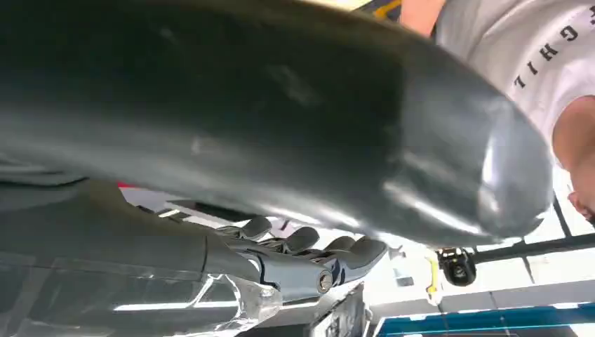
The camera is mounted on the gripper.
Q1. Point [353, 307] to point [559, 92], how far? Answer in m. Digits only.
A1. 2.795

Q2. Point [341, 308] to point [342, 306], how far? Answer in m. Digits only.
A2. 0.029

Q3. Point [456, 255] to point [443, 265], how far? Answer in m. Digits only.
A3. 0.104

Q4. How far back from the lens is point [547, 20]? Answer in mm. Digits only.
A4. 660

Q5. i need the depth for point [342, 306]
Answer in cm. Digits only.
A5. 278.2

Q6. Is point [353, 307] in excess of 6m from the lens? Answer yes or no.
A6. no

